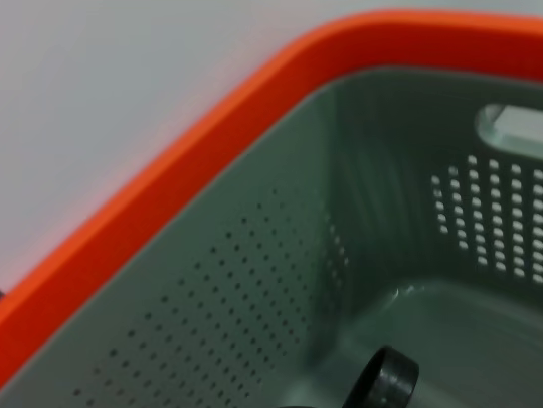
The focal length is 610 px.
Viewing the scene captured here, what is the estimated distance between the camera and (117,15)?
0.217 m

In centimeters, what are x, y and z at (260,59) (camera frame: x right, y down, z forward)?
(-0.5, -6.3, 26.7)

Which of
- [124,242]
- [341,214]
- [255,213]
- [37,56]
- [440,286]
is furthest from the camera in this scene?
[440,286]

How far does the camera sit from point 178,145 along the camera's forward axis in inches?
9.75

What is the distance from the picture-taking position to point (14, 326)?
21.9 cm

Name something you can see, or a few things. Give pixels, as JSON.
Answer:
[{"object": "cup handle", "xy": [386, 390]}]

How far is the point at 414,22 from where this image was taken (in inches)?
9.70

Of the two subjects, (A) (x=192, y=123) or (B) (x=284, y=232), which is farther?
(B) (x=284, y=232)

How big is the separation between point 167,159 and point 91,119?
0.034 m

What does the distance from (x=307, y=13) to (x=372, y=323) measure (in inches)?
7.55

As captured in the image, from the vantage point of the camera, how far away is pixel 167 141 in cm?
24.9

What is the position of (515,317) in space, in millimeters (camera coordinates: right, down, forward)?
(137, 64, 347)

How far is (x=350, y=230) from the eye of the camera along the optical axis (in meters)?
0.335

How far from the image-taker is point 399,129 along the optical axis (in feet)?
0.957

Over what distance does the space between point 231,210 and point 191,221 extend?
2.2 centimetres

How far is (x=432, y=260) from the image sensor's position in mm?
364

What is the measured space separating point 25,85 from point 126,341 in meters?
0.111

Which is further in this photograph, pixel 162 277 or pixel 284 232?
pixel 284 232
